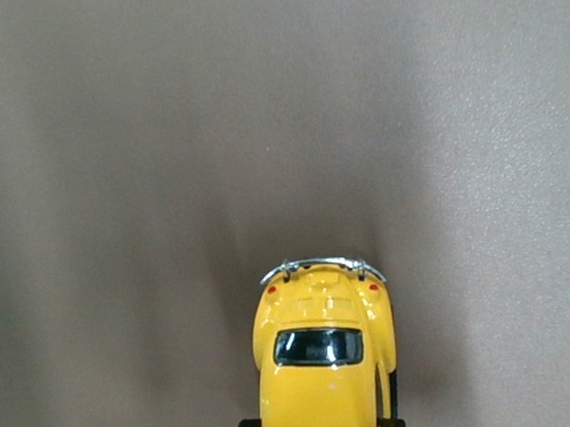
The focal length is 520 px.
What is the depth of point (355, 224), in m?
0.17
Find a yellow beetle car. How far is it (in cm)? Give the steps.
Pixel: (324, 340)
Opposite edges: (260, 411), (391, 411)
Apparent size = 391 - 260 = 131 px
Real size ≈ 4.0 cm
Depth = focal length × real size / apparent size = 520 × 4.0 / 131 = 15.9 cm
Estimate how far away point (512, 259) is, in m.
0.17
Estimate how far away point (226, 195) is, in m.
0.17
